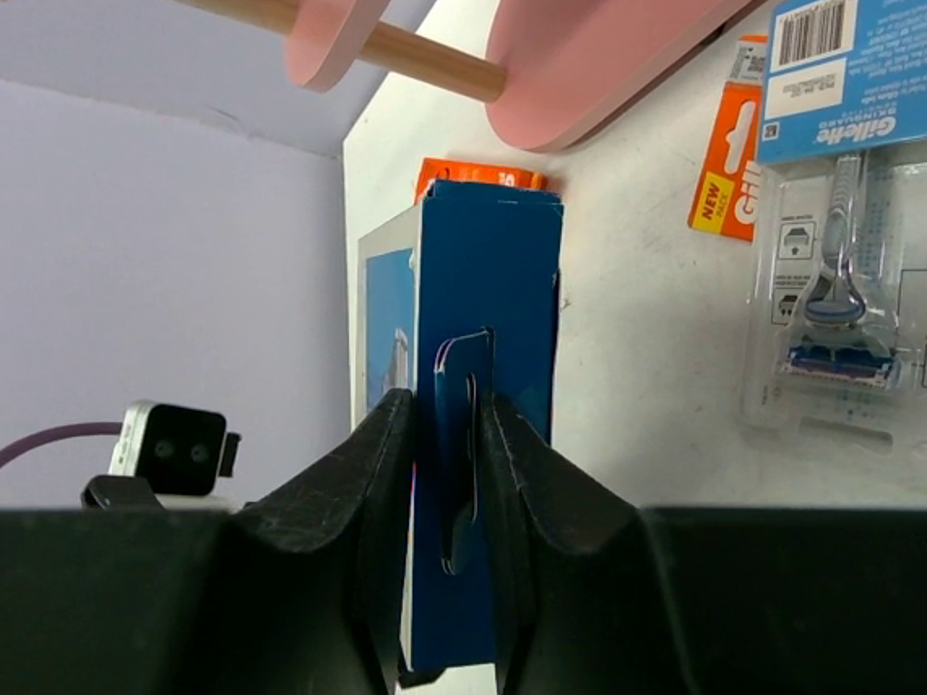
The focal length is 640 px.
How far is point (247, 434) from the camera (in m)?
0.742
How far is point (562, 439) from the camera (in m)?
0.430
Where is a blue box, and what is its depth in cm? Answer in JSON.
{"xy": [869, 69], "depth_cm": 23.1}
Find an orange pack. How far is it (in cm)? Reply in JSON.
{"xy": [729, 182], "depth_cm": 31.1}
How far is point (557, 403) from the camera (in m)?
0.438
